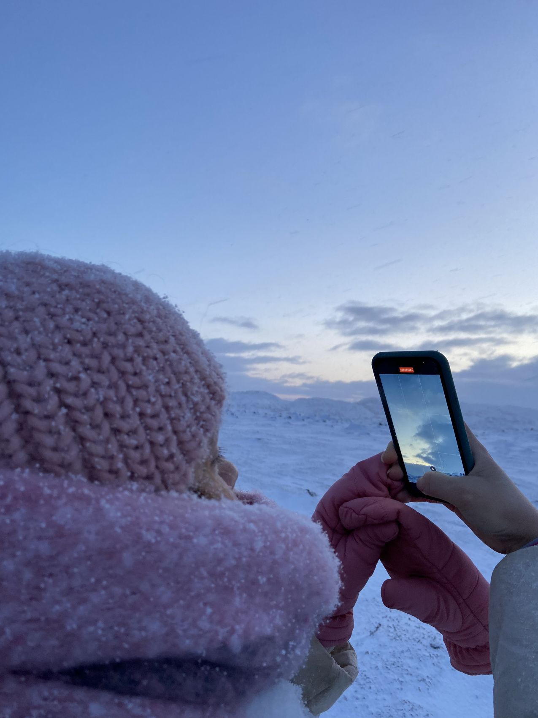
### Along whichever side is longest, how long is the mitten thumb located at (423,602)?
8.3 cm.

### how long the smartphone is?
14.8 cm.

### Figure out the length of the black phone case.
14.4 cm.

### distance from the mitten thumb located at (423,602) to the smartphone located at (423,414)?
18.0 cm.

